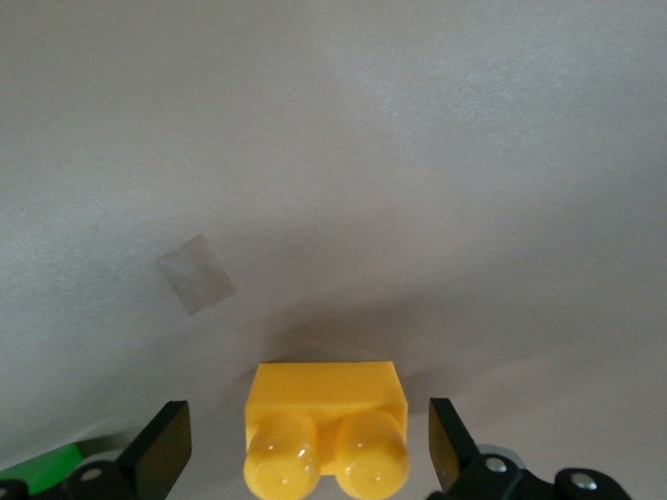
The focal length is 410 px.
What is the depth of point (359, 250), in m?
0.181
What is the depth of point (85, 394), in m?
0.185
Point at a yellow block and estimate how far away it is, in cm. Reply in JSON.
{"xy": [318, 417], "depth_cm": 15.5}
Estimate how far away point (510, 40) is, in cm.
17.0
